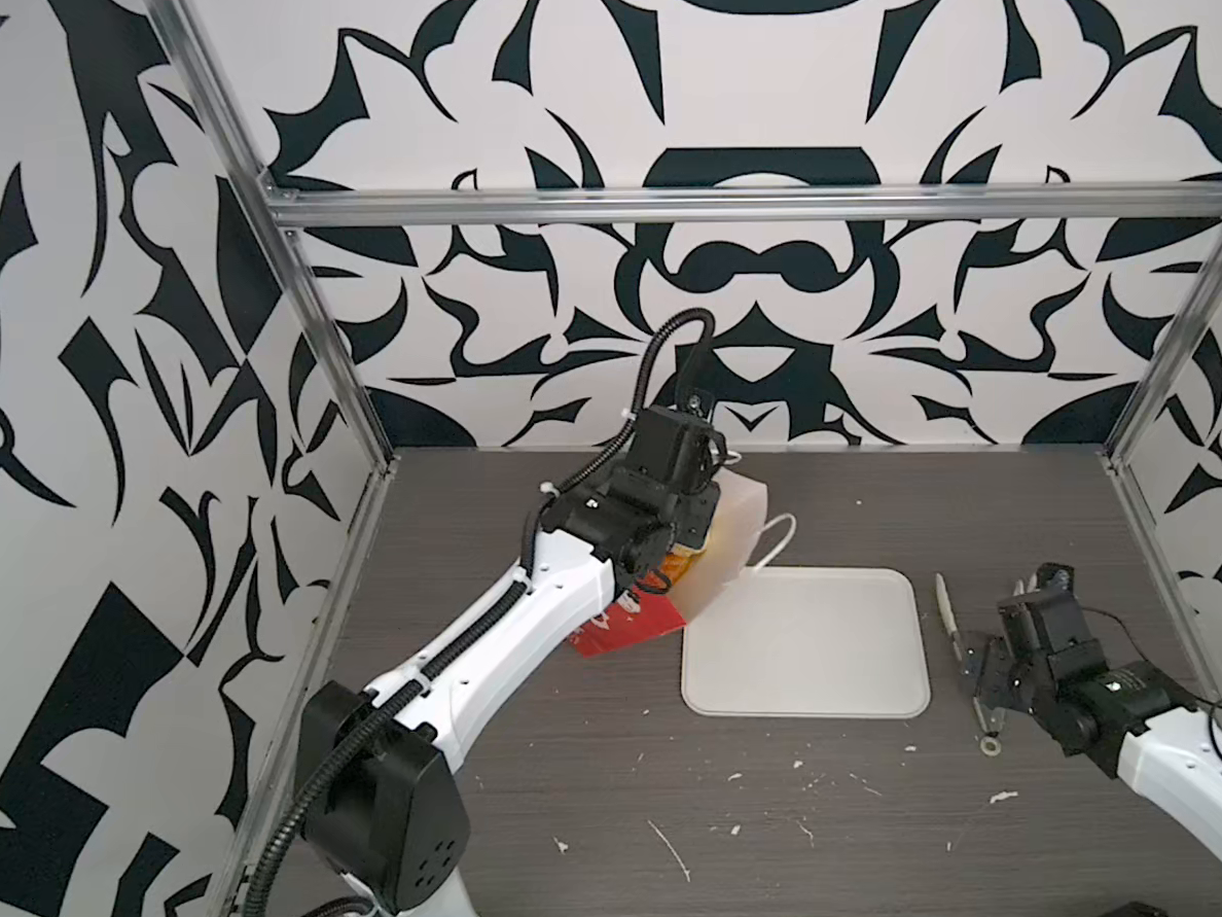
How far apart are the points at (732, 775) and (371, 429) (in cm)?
77.7
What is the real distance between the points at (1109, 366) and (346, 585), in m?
1.163
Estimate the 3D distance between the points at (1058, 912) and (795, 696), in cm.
35.5
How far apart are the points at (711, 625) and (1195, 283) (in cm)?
79.0
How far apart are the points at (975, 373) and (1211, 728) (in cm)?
74.6
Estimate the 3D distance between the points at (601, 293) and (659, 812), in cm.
67.6
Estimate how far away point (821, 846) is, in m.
0.857
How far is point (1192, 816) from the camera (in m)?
0.524
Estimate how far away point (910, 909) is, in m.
0.810
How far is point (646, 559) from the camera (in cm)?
60.9
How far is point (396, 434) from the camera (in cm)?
126.3
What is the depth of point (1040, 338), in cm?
113.3
